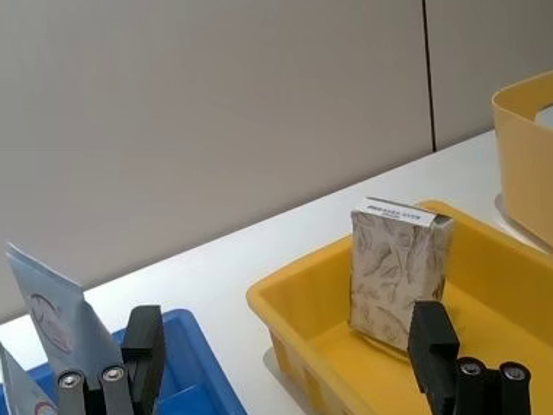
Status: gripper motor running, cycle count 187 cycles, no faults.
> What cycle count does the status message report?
187 cycles
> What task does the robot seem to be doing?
Moving packaged items between bins
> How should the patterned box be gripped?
Hold it by its two opposite sides with light pressure so the thin card doesn't crush.
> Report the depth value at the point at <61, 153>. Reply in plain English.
Roughly 50.9 cm.
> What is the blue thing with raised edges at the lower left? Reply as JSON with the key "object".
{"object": "tray"}
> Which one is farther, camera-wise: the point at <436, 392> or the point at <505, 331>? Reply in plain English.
Looks like the point at <505, 331>.
